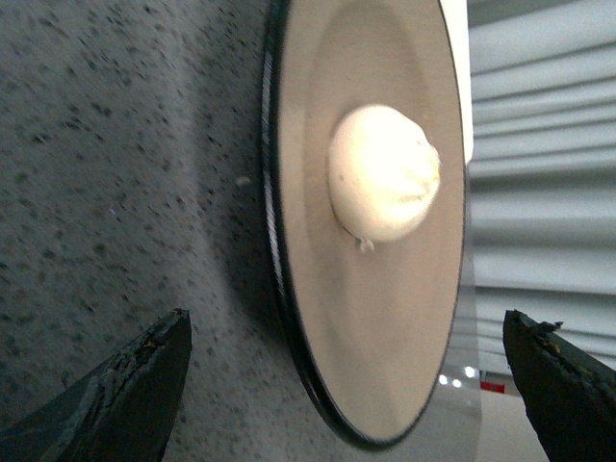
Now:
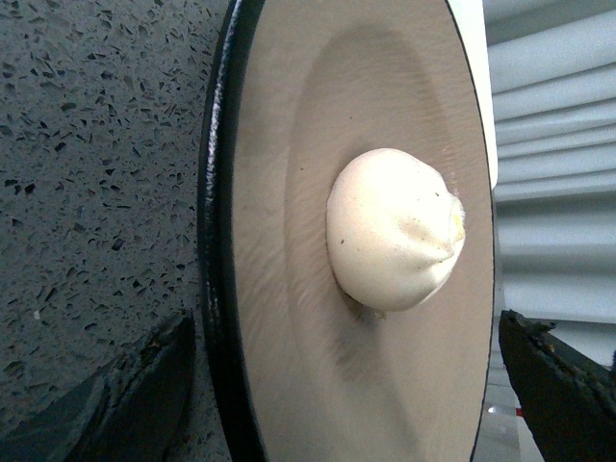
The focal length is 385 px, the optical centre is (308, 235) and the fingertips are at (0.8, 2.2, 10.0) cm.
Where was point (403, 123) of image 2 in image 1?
[391, 88]
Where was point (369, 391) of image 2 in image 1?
[357, 309]
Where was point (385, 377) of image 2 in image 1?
[370, 300]
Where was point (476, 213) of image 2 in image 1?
[451, 175]
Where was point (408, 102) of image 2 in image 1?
[396, 70]
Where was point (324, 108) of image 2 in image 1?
[328, 68]
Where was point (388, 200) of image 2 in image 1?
[379, 145]
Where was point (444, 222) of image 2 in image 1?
[423, 164]
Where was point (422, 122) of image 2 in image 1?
[407, 89]
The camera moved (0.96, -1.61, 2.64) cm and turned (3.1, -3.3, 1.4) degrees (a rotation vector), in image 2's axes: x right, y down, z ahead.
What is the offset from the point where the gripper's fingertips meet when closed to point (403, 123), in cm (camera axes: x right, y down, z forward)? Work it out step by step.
Same point in image 1: (391, 88)
Lens distortion: small
Corrected for the turn = (391, 88) rotated by (-3.1, 3.3, -1.4) degrees = (409, 107)
Disparity in y = 107 - 123 = -16 px
Pixels from centre = 107 - 235 = -128 px
Depth = (focal length * move down - pixels from centre * move ahead) / disparity = (385 * (-1.61) - (-128) * 2.64) / (-16) = (-619.85 - (-337.92)) / (-16) = -281.93 / (-16) = 17.6 cm
Right of the camera = (x - centre x) * depth / focal length = (403 - 308) * 17.6 / 385 = 4.3 cm
Down from the camera = (y - centre y) * depth / focal length = (123 - 235) * 17.6 / 385 = -5.1 cm
Offset = (right, down, depth) - fingertips = (4.3, -5.1, 17.6) - (0.8, 2.2, 10.0) = (3.5, -7.3, 7.6) cm
Would closing now pinch that exact spot? no
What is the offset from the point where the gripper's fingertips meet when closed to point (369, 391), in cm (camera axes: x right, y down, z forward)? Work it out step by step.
Same point in image 1: (357, 309)
Lens distortion: small
Corrected for the turn = (357, 309) rotated by (-3.1, 3.3, -1.4) degrees = (383, 330)
Disparity in y = 330 - 391 = -61 px
Pixels from centre = 330 - 235 = 95 px
Depth = (focal length * move down - pixels from centre * move ahead) / disparity = (385 * (-1.61) - 95 * 2.64) / (-61) = (-619.85 - 250.8) / (-61) = -870.65 / (-61) = 14.3 cm
Right of the camera = (x - centre x) * depth / focal length = (369 - 308) * 14.3 / 385 = 2.3 cm
Down from the camera = (y - centre y) * depth / focal length = (391 - 235) * 14.3 / 385 = 5.8 cm
Offset = (right, down, depth) - fingertips = (2.3, 5.8, 14.3) - (0.8, 2.2, 10.0) = (1.5, 3.6, 4.3) cm
Would closing now pinch that exact spot? no
